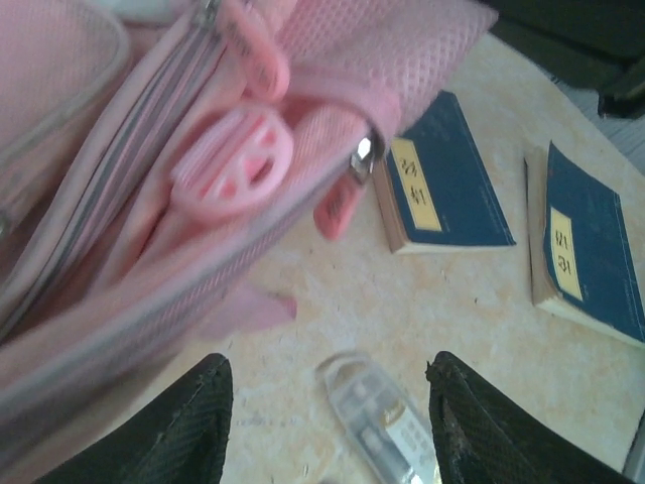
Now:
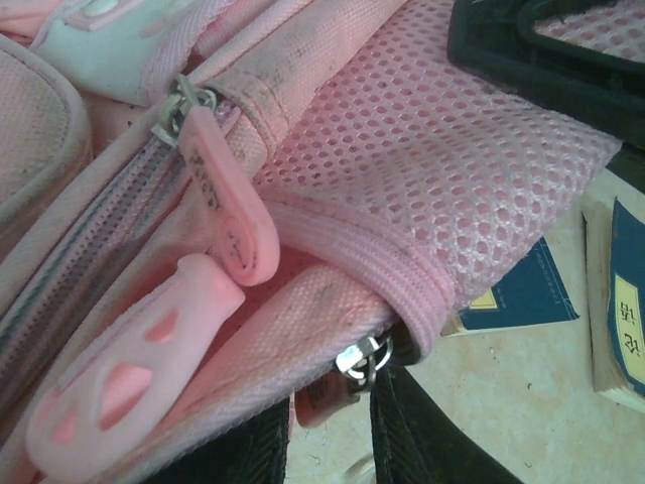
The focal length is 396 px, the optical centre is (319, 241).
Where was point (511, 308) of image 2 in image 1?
[455, 232]
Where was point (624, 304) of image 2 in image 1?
[559, 231]
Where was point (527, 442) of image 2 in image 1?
[474, 345]
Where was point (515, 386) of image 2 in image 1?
[463, 301]
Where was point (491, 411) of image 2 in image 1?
[442, 321]
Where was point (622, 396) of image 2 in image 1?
[555, 306]
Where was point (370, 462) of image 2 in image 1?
[336, 361]
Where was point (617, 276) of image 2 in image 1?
[552, 209]
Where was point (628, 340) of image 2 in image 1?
[561, 261]
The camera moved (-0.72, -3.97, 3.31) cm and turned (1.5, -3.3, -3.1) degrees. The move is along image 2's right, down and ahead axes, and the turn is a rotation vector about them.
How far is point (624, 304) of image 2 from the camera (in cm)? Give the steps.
Match in image 1: (559, 231)
Lens distortion: small
With the camera's turn undone = (559, 231) rotated by (-1.5, 3.3, 3.1) degrees = (591, 255)
Parallax in y = 255 - 304 = -49 px
Pixels from centre = 255 - 241 = 14 px
Depth = (focal length * move down - pixels from centre * move ahead) / parallax = (396 * (-3.97) - 14 * 3.31) / (-49) = (-1572.12 - 46.34) / (-49) = -1618.46 / (-49) = 33.0 cm
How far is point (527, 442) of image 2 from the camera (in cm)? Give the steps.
Match in image 1: (474, 345)
Lens distortion: small
With the camera's turn undone = (474, 345) rotated by (-1.5, 3.3, 3.1) degrees = (496, 368)
Parallax in y = 368 - 442 = -74 px
Pixels from centre = 368 - 241 = 127 px
Depth = (focal length * move down - pixels from centre * move ahead) / parallax = (396 * (-3.97) - 127 * 3.31) / (-74) = (-1572.12 - 420.37) / (-74) = -1992.49 / (-74) = 26.9 cm
